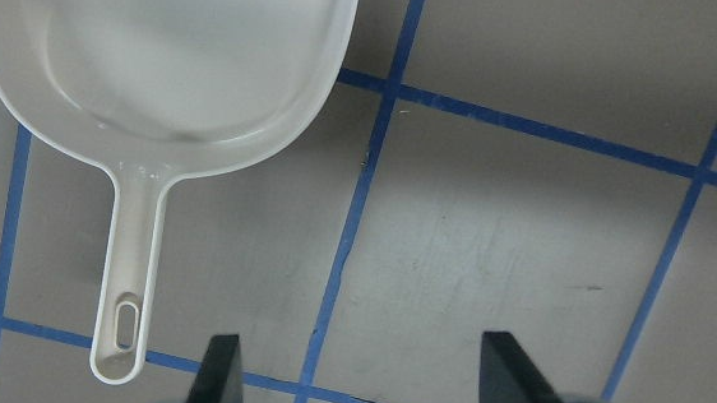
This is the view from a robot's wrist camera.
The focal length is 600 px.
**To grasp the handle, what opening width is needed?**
29 millimeters

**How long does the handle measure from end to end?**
128 millimeters

